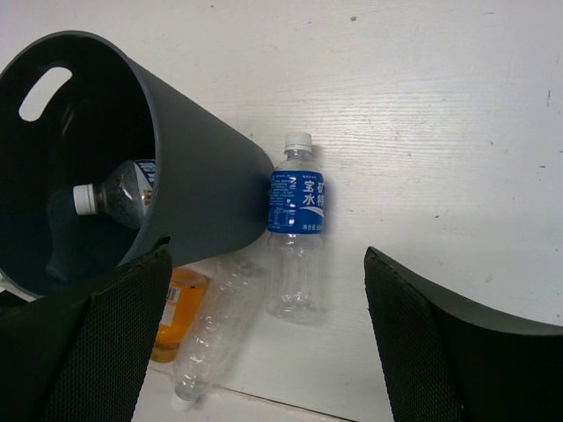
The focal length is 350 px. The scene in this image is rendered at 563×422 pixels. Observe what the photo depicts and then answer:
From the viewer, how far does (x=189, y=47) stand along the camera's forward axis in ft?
1.632

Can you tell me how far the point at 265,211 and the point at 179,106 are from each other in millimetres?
188

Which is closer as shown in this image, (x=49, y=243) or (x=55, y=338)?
(x=55, y=338)

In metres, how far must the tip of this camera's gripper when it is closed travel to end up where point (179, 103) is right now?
0.160

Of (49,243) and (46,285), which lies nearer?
(46,285)

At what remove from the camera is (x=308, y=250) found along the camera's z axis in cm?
39.5

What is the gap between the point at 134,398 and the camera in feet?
0.377

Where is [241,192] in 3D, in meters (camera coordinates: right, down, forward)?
(-0.039, -0.024, 0.337)

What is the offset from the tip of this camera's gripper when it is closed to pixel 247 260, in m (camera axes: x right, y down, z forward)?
(-0.039, 0.042, 0.305)

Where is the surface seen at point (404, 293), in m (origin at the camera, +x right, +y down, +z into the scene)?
(0.035, 0.022, 0.098)

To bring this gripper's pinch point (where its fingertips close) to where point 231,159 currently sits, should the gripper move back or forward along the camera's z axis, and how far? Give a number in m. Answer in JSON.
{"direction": "forward", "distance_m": 0.166}

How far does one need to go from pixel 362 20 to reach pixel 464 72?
5.30 inches

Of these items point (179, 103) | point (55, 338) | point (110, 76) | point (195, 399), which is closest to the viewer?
point (55, 338)

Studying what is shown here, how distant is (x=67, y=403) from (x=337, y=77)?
418 millimetres

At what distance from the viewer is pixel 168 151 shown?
22.1 centimetres

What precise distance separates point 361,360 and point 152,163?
0.320 metres

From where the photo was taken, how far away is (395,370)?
107 mm

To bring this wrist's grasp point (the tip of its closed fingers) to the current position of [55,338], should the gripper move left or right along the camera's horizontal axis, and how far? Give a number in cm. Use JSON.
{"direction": "left", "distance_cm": 4.3}

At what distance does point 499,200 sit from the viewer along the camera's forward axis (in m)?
0.355

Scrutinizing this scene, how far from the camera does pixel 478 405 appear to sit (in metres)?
0.065

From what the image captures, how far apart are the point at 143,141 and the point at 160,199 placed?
0.687 ft

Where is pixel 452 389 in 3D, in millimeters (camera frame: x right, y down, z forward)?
(35, 36, 70)

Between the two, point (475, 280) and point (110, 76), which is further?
point (475, 280)

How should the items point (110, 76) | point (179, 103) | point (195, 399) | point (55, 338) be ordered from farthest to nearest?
point (195, 399)
point (110, 76)
point (179, 103)
point (55, 338)

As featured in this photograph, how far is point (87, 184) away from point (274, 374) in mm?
315

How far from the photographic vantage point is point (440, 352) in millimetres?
76

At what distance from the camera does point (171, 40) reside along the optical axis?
0.509 m
